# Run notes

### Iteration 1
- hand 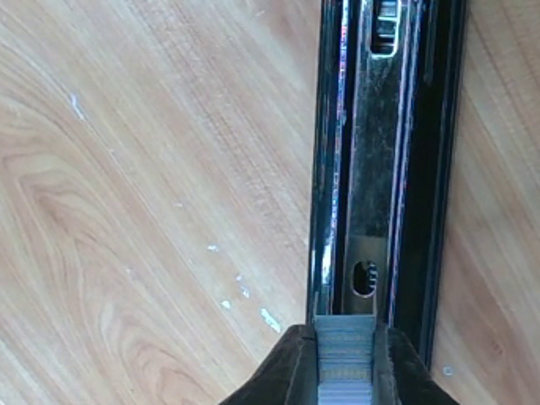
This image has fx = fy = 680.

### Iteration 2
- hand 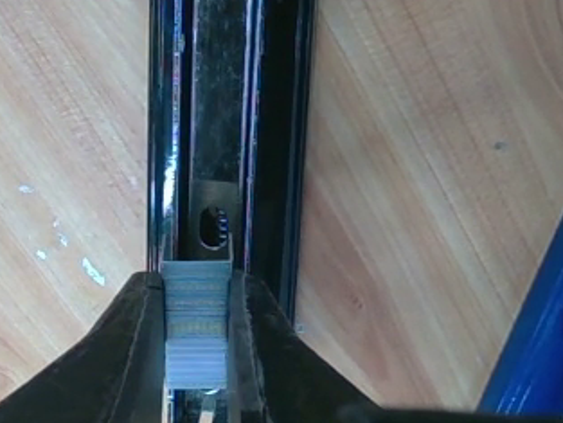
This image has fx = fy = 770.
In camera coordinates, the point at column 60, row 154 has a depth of 0.178 meters.
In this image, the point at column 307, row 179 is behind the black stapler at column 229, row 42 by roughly 0.035 meters.
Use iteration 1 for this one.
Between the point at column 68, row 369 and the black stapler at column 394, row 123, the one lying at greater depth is the point at column 68, row 369.
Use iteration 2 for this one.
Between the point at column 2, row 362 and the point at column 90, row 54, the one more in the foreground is the point at column 90, row 54.
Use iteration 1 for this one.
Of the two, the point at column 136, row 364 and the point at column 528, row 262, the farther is the point at column 136, row 364.
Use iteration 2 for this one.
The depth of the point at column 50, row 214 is 0.185 meters.
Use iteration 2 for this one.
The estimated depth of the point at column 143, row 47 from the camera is 0.166 meters.
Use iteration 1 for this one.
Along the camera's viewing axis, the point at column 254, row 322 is 0.200 meters out.
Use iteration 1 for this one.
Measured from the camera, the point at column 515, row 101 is 0.159 meters away.
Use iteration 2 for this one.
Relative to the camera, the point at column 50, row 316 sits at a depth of 0.198 meters.
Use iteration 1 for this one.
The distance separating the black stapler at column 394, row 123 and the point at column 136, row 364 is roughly 0.121 meters.
